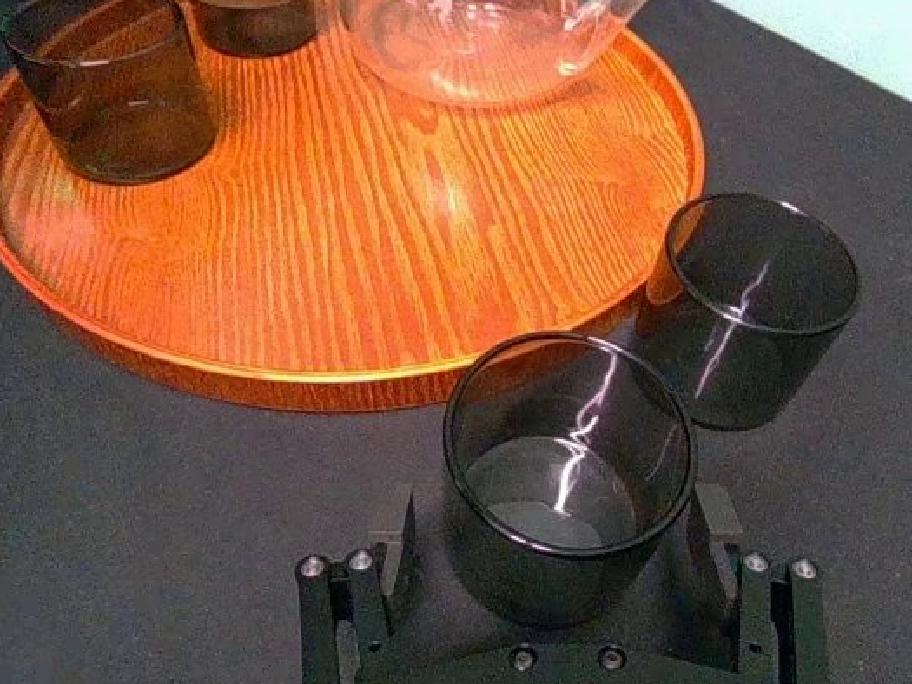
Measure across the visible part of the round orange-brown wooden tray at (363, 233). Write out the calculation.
True size ≈ 31.2 cm
Edge pixels: (46, 306), (664, 64)
Size in pixels = √((664 - 46)² + (306 - 64)²) = 664 px
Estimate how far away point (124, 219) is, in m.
0.283
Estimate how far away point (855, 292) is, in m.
0.217
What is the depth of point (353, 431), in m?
0.232
